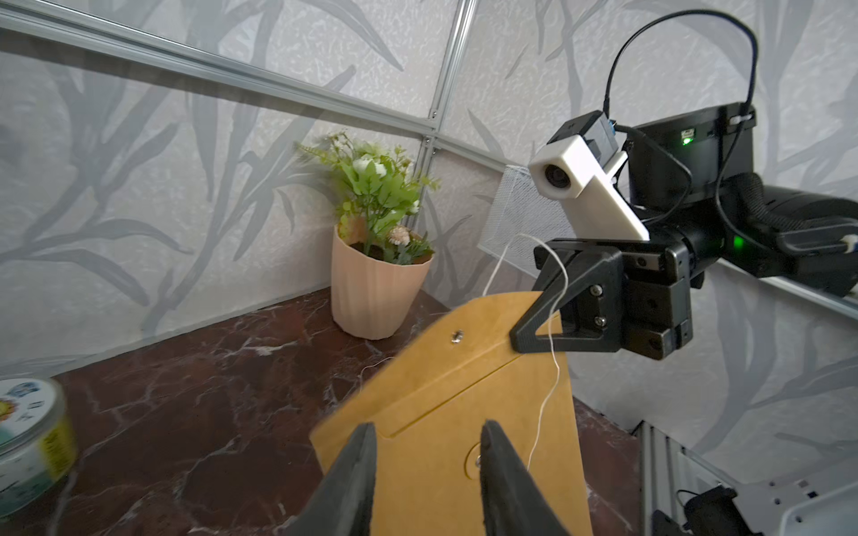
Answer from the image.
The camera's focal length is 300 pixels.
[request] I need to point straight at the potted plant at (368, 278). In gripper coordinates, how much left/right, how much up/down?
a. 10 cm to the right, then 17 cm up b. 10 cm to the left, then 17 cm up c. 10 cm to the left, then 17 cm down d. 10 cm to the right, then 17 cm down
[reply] c
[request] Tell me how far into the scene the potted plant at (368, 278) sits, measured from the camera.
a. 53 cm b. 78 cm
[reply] a
